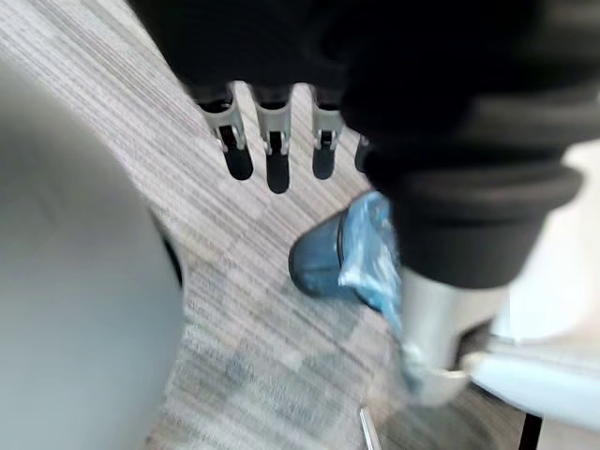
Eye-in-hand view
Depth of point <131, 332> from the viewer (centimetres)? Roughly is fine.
About 16 cm.
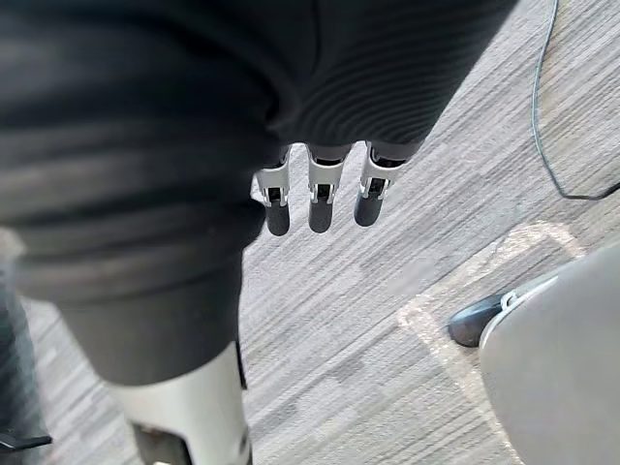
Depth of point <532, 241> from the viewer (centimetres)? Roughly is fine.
About 49 cm.
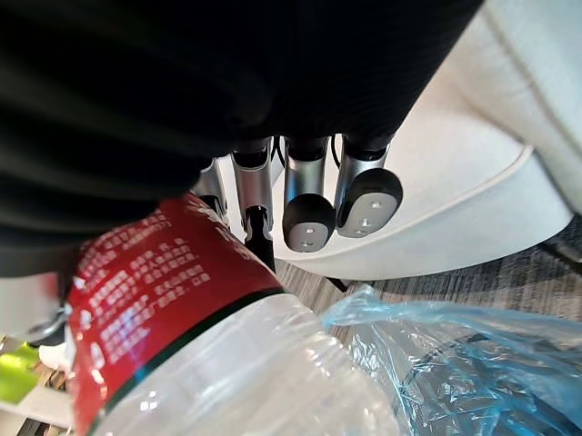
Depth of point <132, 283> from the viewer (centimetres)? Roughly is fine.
About 7 cm.
